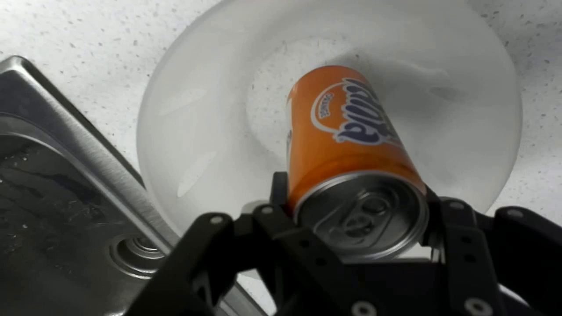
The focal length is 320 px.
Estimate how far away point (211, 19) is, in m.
0.131
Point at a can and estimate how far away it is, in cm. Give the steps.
Pixel: (356, 200)
Opposite edges: (287, 199), (399, 138)
Apparent span = √((399 − 287)² + (199 − 138)²) = 128 px
Real span ≈ 5.6 cm
Distance = focal length × real span ÷ apparent span = 320 × 5.6 ÷ 128 = 14.0 cm
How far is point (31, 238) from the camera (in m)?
0.517
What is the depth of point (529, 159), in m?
0.274
